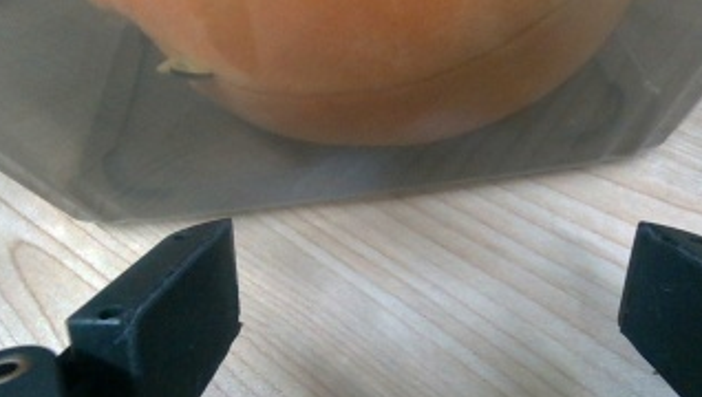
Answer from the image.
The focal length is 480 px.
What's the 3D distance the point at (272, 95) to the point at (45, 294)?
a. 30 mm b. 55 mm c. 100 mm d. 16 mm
c
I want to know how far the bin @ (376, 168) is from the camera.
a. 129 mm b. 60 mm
a
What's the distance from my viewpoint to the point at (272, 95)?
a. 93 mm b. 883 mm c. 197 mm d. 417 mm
a
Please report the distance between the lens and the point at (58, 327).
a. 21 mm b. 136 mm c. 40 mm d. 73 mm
b
